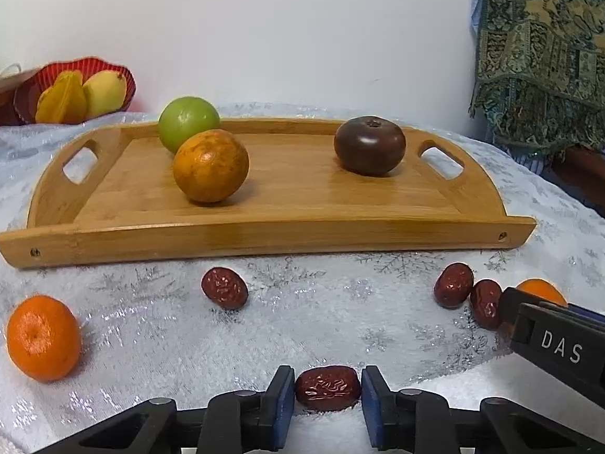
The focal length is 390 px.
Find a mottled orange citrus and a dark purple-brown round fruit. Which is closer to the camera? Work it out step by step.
Mottled orange citrus: pixel (211, 165), depth ≈ 24.4 cm
Dark purple-brown round fruit: pixel (370, 145), depth ≈ 32.7 cm
Depths: 24.4 < 32.7
Closer: mottled orange citrus
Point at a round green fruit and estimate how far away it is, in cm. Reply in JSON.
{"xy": [187, 123], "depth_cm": 31.1}
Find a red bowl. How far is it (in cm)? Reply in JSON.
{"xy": [32, 90], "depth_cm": 45.5}
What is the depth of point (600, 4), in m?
0.586
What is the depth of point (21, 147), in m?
0.369
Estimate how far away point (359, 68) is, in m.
0.723
